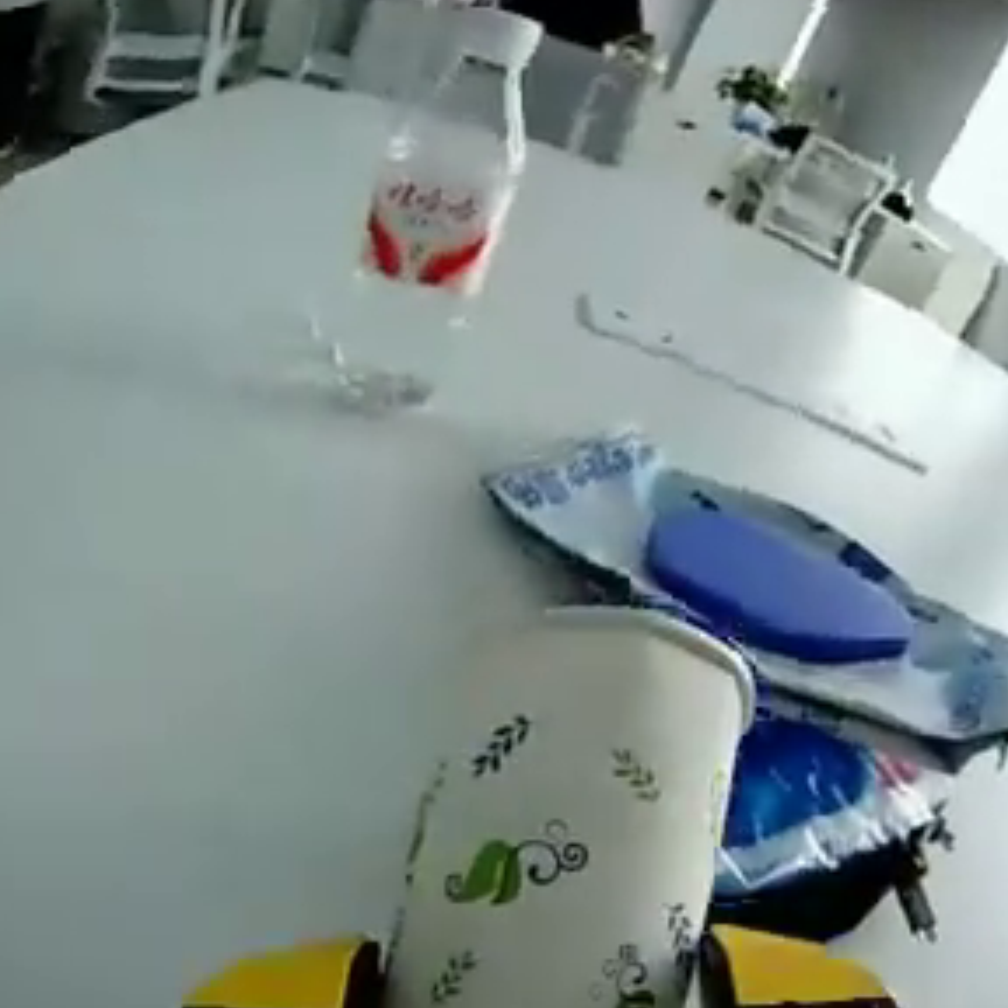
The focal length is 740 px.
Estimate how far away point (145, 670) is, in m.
0.194
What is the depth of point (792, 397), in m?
0.497
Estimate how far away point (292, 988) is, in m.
0.087
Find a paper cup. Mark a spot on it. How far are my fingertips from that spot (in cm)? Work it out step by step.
Where the fingertips would meet: pixel (524, 901), depth ~ 12.4 cm
Paper cup: pixel (575, 799), depth ~ 10.7 cm
Ahead = object depth - fingertip depth = 10.7 - 12.4 = -1.7 cm
Right of the fingertips ~ 0.8 cm
Down from the fingertips ~ -2.3 cm
Total distance = sqrt(ahead**2 + right**2 + down**2) = sqrt((-1.7)**2 + 0.8**2 + (-2.3)**2) = 3.0 cm
